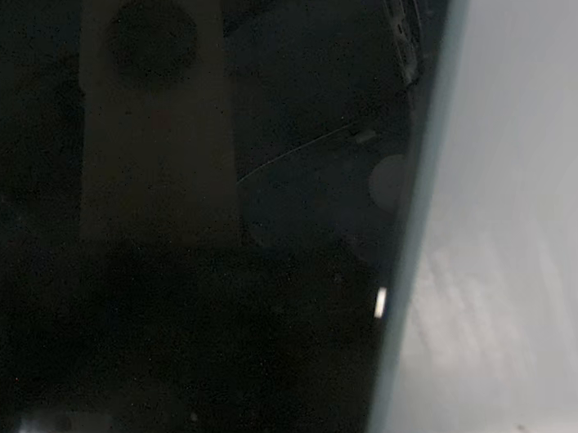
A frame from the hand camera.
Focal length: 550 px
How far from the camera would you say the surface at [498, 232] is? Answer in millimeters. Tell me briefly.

The surface at [498, 232] appears at a camera distance of 110 millimeters.

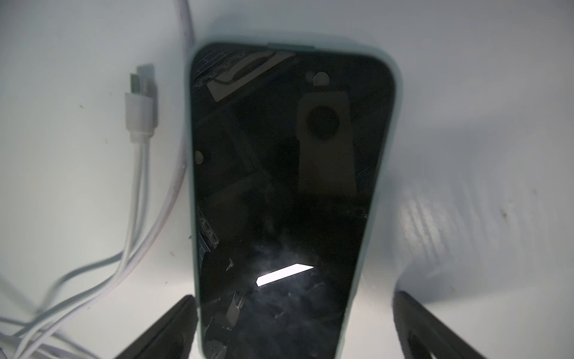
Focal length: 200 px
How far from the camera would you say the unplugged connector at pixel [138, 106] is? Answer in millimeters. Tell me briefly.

The unplugged connector at pixel [138, 106] appears at a camera distance of 87 millimeters.

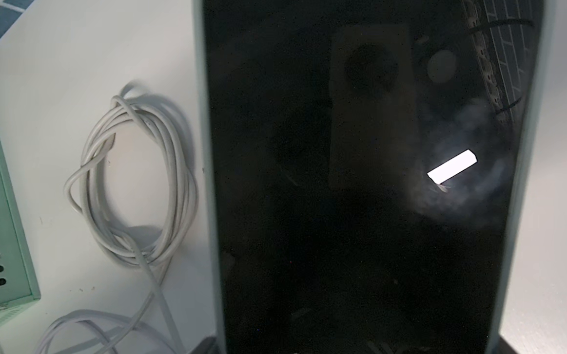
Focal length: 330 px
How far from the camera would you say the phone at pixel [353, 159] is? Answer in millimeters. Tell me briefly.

The phone at pixel [353, 159] appears at a camera distance of 70 millimeters.

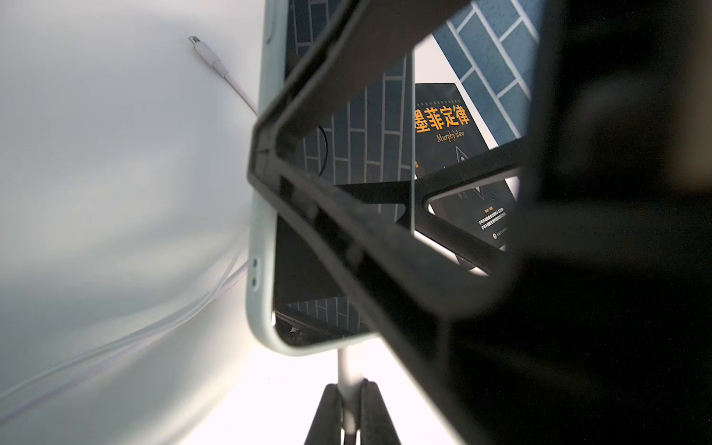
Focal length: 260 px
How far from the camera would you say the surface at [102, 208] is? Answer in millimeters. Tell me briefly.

The surface at [102, 208] appears at a camera distance of 142 millimeters.

